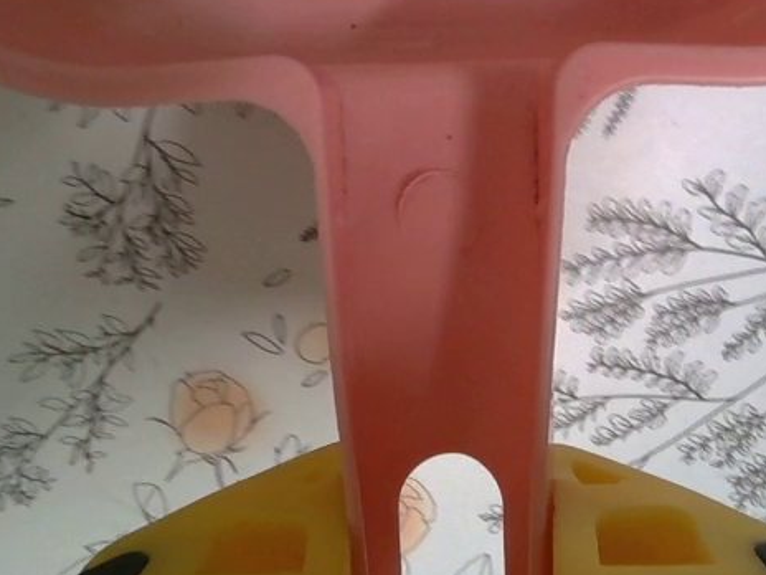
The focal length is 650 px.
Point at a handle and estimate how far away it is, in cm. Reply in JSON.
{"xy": [438, 228], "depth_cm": 6.8}
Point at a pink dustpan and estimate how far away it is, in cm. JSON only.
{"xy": [430, 5], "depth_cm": 9.5}
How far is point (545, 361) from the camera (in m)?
0.071
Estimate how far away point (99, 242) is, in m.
0.111
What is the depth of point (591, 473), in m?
0.081
